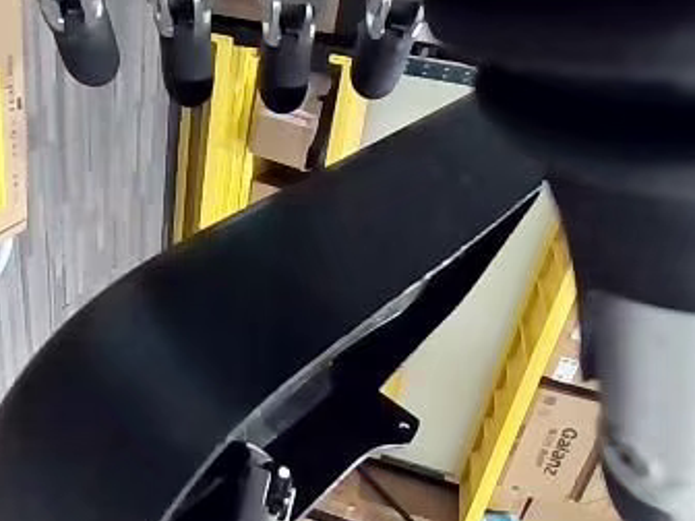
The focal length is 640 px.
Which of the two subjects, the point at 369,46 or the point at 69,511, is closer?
the point at 69,511

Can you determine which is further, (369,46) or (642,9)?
(369,46)

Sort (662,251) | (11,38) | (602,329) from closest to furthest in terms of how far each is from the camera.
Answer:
(662,251) < (602,329) < (11,38)

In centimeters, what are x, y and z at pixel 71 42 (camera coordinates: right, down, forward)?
(-6.4, -5.1, 14.5)

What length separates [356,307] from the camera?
14.8 centimetres

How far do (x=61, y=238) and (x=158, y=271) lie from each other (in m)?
1.53

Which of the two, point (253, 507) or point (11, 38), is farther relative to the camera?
point (11, 38)

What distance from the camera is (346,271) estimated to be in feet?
0.51

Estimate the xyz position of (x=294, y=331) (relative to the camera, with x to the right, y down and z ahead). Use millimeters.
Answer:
(-12, 16, 142)

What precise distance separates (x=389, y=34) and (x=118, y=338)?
0.10 metres

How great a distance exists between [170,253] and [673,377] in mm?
109

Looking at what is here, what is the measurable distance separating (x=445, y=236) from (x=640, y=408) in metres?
0.07

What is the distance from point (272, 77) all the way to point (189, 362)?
95 millimetres

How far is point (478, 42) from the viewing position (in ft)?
0.24

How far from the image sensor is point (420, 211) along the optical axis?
0.17 metres

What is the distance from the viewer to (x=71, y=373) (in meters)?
0.14

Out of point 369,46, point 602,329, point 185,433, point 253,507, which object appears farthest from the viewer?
point 253,507

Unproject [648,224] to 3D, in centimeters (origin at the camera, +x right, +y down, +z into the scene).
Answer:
(3.1, -0.4, 7.4)

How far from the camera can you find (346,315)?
14.6 centimetres

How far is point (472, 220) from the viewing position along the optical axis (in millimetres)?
174

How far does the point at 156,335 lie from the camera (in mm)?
140

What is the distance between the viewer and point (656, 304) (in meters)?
0.09

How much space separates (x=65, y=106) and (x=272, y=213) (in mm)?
1429
